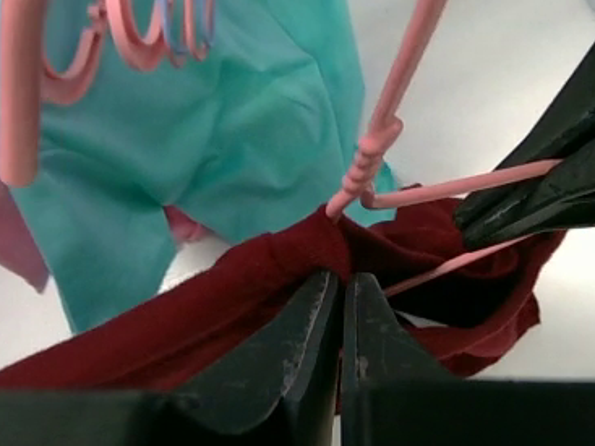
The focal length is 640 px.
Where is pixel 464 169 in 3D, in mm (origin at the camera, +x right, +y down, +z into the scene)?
(160, -51, 594)

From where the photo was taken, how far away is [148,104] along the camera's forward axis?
0.456 meters

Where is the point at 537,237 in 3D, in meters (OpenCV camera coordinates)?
(0.086, 0.005, 0.219)

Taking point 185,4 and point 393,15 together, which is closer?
point 185,4

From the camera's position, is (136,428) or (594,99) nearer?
(136,428)

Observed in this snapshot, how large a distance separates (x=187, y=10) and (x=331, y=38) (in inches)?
11.76

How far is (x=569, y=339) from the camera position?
0.545 m

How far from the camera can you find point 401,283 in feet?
0.647

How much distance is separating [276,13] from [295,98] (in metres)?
0.109

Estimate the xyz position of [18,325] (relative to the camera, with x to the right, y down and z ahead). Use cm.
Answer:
(-26.6, 9.8, 63.9)

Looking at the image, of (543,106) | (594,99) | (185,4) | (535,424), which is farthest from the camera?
(543,106)

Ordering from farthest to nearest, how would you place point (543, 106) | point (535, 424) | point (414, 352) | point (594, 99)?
point (543, 106) → point (594, 99) → point (414, 352) → point (535, 424)

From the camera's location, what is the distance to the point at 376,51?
0.636m

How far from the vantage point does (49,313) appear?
0.636 meters

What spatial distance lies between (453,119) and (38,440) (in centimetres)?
60.6

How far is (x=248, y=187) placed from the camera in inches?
23.81

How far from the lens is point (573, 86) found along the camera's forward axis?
182 mm

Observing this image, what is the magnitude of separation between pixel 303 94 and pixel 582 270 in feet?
1.008

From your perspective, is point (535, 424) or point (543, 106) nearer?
point (535, 424)

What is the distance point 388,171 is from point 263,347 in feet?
1.674

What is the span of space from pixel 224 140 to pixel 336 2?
0.621 feet

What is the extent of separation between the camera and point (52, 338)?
0.630 m

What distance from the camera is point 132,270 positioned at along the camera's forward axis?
1.445 feet
